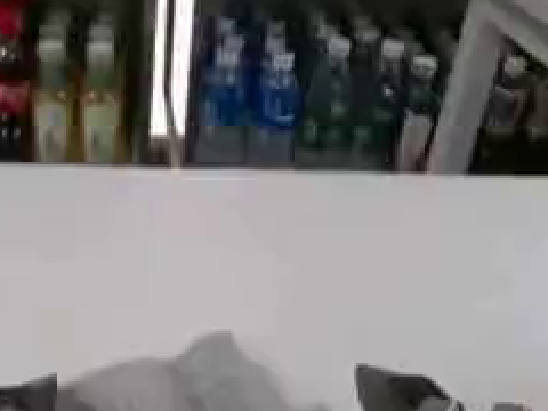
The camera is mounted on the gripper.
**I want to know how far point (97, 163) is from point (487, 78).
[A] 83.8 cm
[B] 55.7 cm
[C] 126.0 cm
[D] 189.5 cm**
[B] 55.7 cm

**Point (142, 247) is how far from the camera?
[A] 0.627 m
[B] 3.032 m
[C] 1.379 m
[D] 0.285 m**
[D] 0.285 m

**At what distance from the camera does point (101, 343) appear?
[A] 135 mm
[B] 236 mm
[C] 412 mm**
[B] 236 mm

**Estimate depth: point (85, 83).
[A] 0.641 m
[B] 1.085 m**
[B] 1.085 m

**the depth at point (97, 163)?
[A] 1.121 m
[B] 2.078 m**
[A] 1.121 m

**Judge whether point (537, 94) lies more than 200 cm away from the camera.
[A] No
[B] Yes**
[A] No

